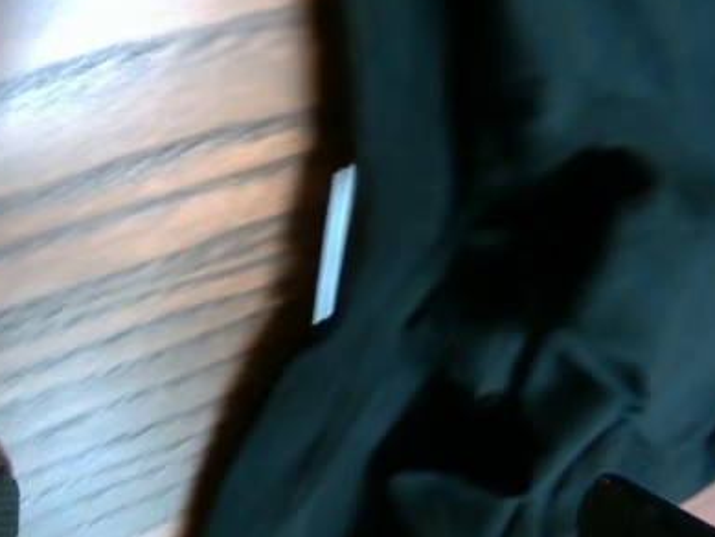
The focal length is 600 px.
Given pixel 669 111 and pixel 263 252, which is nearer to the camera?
pixel 263 252

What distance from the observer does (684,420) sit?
0.719 feet

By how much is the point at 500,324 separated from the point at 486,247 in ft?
0.058

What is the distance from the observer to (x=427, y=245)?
0.410 ft

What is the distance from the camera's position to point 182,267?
97 mm

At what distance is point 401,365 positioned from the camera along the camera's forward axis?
13.5 cm

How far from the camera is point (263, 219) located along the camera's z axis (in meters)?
0.103

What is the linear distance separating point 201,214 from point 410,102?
0.043m

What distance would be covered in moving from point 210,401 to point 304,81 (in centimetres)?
6.0

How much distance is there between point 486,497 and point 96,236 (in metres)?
0.110

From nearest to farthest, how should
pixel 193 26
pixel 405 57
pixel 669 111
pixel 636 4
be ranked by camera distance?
pixel 193 26
pixel 405 57
pixel 636 4
pixel 669 111

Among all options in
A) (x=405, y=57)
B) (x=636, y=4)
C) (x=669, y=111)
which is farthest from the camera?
(x=669, y=111)

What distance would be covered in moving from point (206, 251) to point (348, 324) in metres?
0.036

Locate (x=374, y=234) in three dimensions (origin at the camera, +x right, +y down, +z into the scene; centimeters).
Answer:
(0.3, -0.6, 11.6)

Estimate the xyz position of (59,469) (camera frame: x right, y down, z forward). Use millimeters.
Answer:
(-51, 35, 97)

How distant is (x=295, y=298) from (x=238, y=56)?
0.148 feet

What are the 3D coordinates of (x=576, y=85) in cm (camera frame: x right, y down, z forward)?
(4.3, -3.6, 12.2)

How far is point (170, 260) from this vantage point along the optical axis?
95 mm

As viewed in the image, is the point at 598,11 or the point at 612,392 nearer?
the point at 598,11

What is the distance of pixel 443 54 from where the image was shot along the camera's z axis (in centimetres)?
11.0

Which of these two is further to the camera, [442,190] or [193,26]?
[442,190]

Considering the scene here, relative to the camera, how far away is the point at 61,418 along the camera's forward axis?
0.307 ft

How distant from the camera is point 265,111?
0.096m
